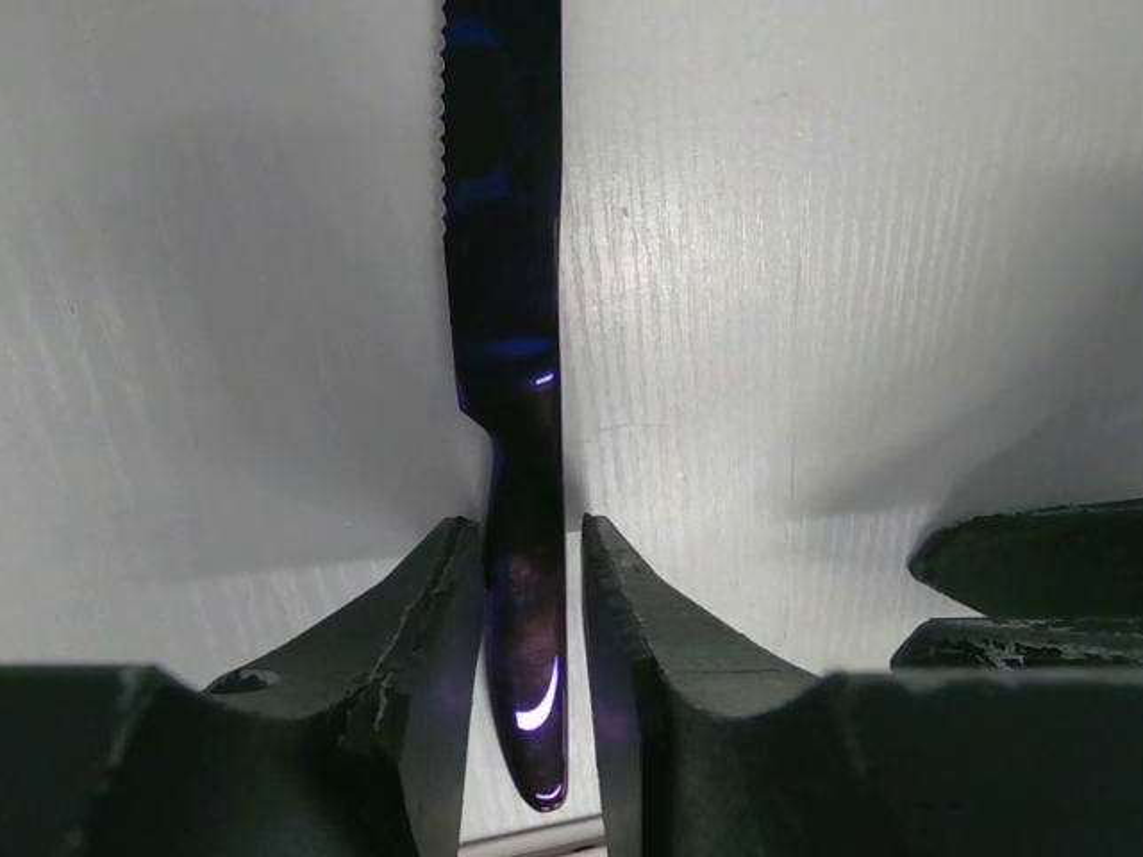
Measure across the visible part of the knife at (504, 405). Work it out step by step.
Real span ≈ 1.8 cm
Opposite edges: (460, 406), (560, 405)
Span in pixels = sqrt((560 - 460)^2 + (406 - 405)^2) = 100 px
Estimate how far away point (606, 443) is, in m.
0.156
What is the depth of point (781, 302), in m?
0.154
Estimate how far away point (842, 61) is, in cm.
14.1
